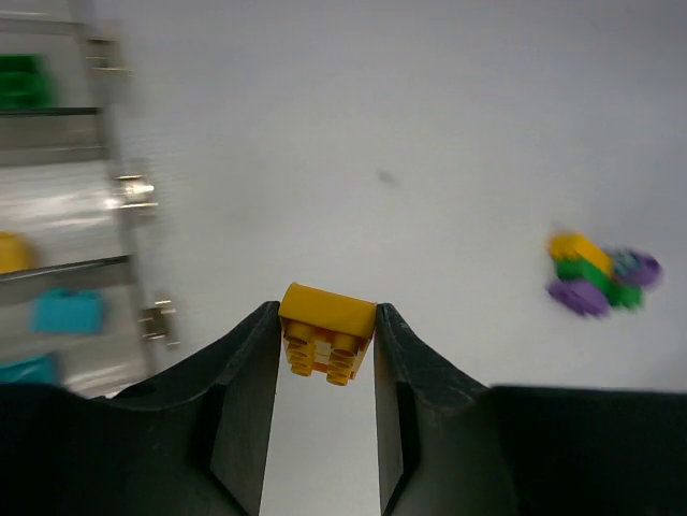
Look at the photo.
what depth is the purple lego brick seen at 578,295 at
42.2 cm.
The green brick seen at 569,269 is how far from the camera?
43.5 cm.
